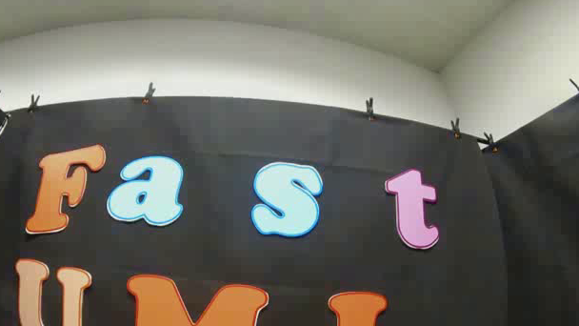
Is pixel (x=374, y=161) further away from the camera than the black cloth wall at (x=265, y=265)?
yep
What is the distance between the camera and pixel (x=95, y=109)?
It's about 100.4 cm away.
Tell me which of pixel (x=155, y=199) and pixel (x=248, y=305) is more distant from the lens.
Pixel (x=155, y=199) is further away.
need distance pixel (x=374, y=161) to the black cloth wall at (x=265, y=265)
Around 50.6 cm, point to point.
